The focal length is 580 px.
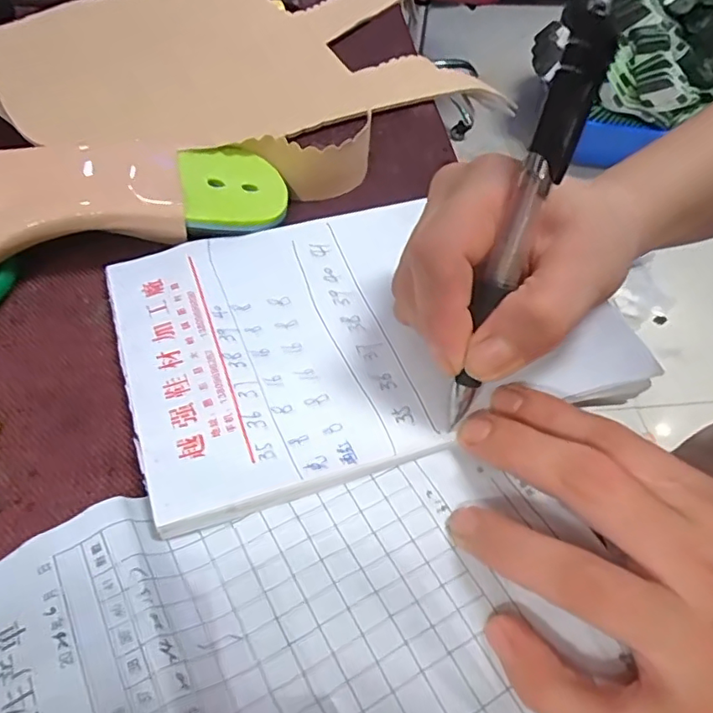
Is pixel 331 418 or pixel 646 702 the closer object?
pixel 646 702

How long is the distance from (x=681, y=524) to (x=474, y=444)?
0.067m

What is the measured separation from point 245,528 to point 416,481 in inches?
2.44

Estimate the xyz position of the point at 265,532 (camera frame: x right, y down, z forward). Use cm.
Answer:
(-3.0, 5.8, 19.2)

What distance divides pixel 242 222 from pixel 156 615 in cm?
16.6

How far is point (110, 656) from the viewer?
0.155 metres

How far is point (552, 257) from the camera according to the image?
19.7 centimetres

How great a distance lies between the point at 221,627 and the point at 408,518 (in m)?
0.069

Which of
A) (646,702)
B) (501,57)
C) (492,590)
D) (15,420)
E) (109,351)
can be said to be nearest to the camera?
(646,702)

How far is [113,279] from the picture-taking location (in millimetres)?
249

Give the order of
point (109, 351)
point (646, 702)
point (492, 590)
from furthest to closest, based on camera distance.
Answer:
point (109, 351) → point (492, 590) → point (646, 702)

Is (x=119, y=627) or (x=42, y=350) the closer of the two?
(x=119, y=627)

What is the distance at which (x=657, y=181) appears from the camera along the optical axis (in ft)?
0.787

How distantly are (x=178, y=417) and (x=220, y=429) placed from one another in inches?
0.63

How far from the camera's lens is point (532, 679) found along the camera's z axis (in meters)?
0.161

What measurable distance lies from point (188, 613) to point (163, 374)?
87 mm

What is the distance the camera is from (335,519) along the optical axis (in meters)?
0.197

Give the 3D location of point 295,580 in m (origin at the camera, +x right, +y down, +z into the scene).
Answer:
(-0.019, 0.071, 0.182)

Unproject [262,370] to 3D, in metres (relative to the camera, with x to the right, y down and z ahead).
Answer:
(-0.037, 0.005, 0.223)

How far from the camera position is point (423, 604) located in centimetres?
18.2

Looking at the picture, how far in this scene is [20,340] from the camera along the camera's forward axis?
234 millimetres

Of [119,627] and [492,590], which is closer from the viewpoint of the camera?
[119,627]

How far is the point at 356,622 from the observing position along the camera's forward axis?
6.94 inches
